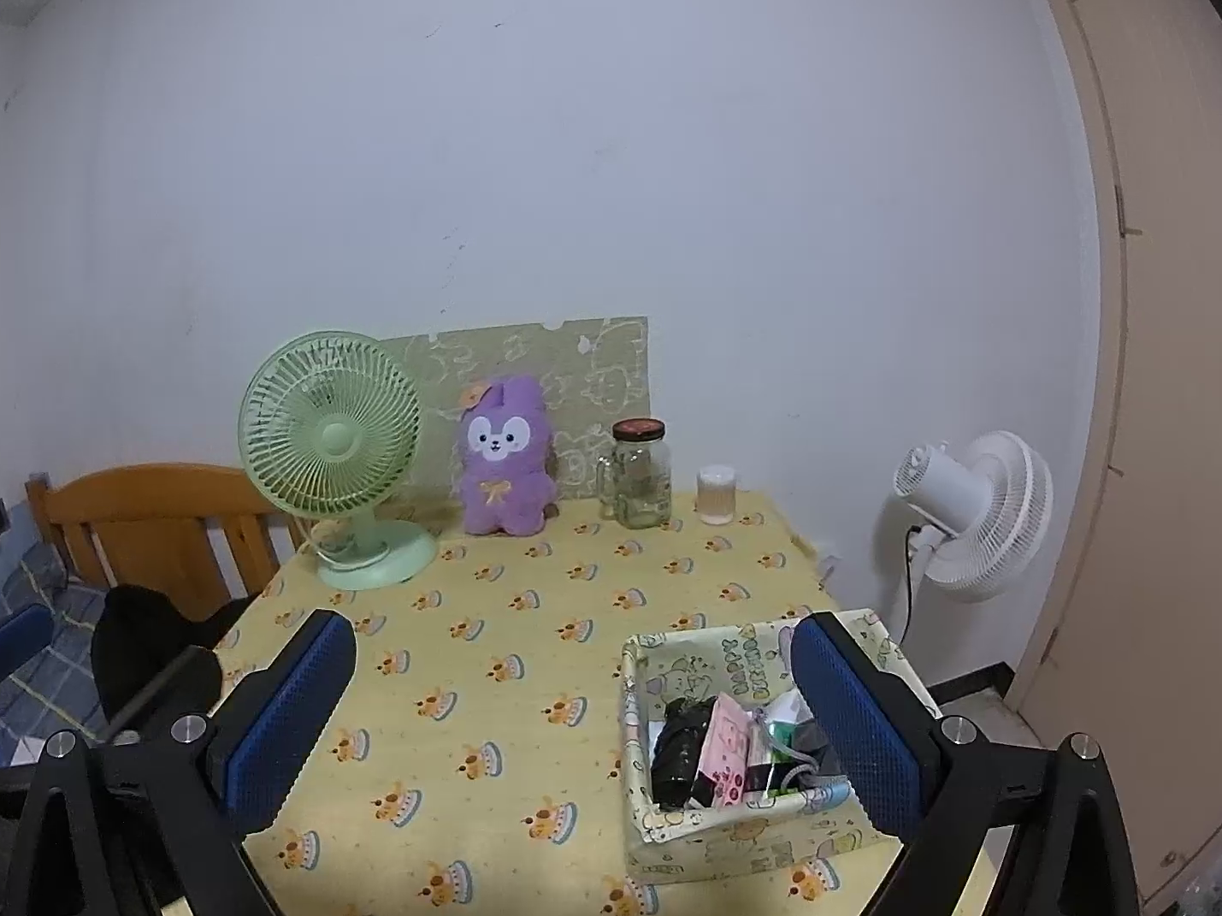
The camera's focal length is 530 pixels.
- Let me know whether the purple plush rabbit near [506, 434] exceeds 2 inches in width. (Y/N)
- Y
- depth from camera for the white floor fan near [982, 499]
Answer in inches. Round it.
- The white floor fan near [982, 499] sits about 25 inches away.
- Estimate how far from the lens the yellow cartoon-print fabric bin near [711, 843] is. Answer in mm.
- I'd say 216 millimeters.
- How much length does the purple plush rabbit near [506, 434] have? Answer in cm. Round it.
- Best guess, 22 centimeters.
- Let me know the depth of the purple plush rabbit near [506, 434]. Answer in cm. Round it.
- 72 centimeters or so.
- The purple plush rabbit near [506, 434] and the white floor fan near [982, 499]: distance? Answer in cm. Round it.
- It comes to 73 centimeters.
